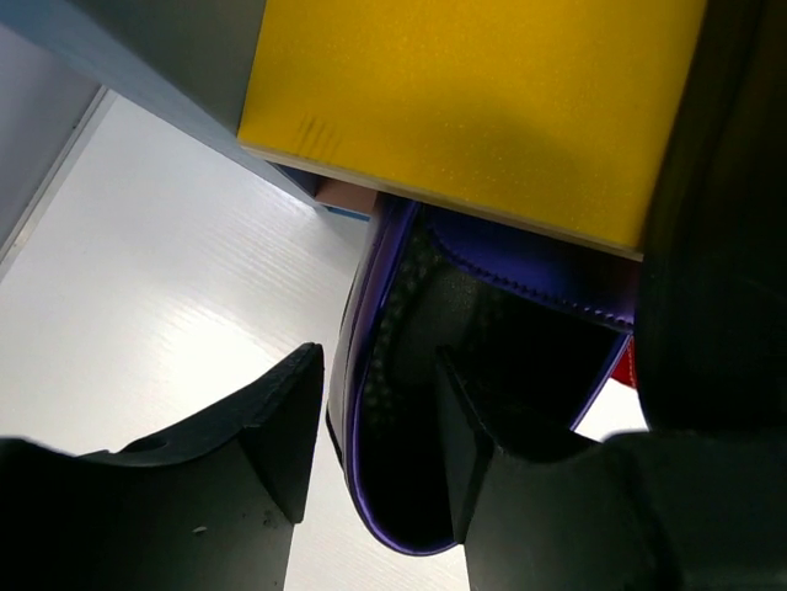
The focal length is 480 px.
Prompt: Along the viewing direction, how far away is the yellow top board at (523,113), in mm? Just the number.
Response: 67

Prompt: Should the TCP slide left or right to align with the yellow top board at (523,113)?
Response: right

